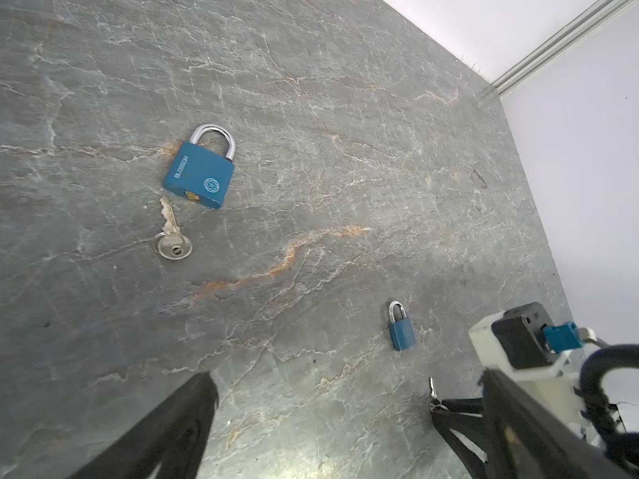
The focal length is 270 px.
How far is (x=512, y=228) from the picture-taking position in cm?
46.4

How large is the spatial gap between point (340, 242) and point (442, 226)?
173mm

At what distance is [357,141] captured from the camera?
314mm

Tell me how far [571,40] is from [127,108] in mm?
843

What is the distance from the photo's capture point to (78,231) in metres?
0.169

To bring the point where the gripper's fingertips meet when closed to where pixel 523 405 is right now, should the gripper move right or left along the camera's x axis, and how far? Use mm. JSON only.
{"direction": "right", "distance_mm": 50}

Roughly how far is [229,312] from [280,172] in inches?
4.76

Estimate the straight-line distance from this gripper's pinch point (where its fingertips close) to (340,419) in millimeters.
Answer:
142

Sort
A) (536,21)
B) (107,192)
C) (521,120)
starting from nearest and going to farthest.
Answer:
1. (107,192)
2. (536,21)
3. (521,120)

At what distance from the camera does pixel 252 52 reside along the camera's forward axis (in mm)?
273

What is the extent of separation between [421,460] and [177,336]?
227 mm

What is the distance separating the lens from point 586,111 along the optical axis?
51.9 centimetres

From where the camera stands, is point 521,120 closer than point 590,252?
No

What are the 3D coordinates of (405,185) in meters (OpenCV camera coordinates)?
(0.112, -0.065, 0.337)

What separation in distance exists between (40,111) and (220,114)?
0.106 metres

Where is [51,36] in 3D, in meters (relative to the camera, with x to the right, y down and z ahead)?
(-0.174, -0.124, 0.191)

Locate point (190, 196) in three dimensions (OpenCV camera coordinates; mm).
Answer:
(-90, -28, 199)

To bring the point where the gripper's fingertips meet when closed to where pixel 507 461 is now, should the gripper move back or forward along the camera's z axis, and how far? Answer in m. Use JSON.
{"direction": "back", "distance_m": 0.017}

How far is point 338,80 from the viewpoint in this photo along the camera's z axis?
0.329 metres

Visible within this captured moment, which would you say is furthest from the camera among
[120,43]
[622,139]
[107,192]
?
[622,139]

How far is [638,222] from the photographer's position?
17.47 inches

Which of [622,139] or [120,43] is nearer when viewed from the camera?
[120,43]

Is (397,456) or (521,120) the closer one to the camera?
(397,456)

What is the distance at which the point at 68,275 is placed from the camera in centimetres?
16.1

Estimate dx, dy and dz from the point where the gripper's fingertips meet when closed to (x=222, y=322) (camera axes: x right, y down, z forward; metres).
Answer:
(-0.073, 0.003, 0.096)

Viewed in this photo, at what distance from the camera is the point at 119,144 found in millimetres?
192

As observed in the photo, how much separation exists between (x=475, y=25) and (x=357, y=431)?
720mm
